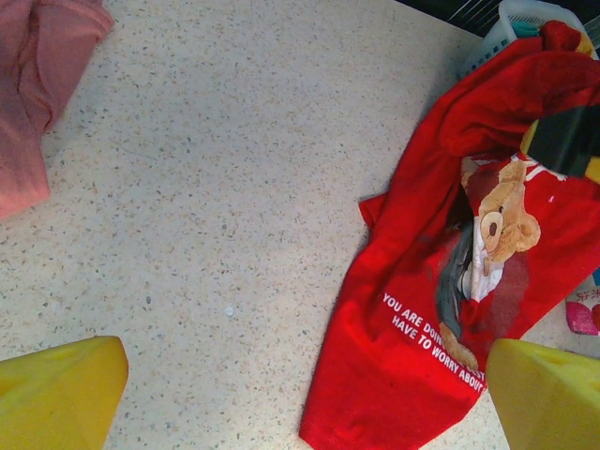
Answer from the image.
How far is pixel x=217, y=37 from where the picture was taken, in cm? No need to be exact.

Roughly 36 centimetres.

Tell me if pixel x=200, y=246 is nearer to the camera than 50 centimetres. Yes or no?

Yes.

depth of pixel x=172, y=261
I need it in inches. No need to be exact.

Roughly 11 inches.

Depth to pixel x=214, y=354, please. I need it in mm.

The camera is 285 millimetres from pixel x=214, y=354.

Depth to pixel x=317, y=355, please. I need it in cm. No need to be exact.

33 centimetres.

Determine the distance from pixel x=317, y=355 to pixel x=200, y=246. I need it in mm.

Roughly 143 millimetres in a straight line.

